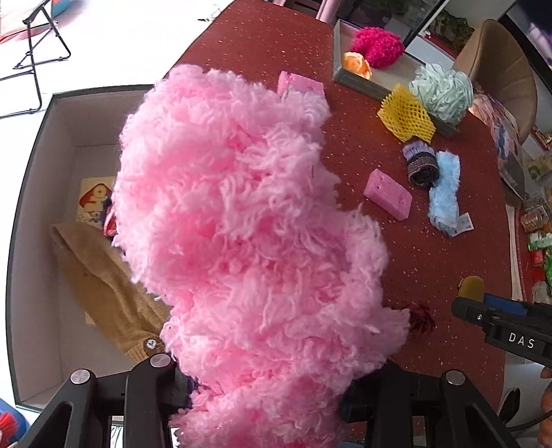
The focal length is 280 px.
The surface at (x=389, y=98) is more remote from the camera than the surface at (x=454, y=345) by 69 mm.
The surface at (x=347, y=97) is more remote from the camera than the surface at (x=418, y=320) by 135 mm.
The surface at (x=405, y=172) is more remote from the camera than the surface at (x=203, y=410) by 347 mm.
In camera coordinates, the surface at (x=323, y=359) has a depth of 58 mm.
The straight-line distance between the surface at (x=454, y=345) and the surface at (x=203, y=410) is 431 mm.
